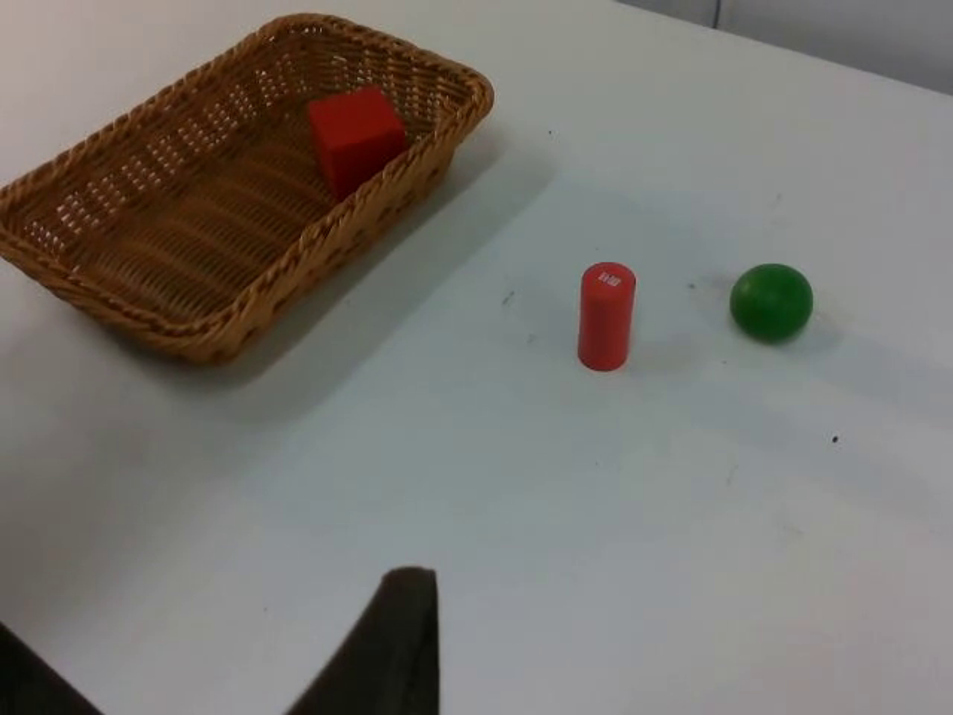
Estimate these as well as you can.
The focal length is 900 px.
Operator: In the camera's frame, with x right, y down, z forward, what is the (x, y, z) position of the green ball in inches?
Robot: [6.5, -1.9, 19.9]
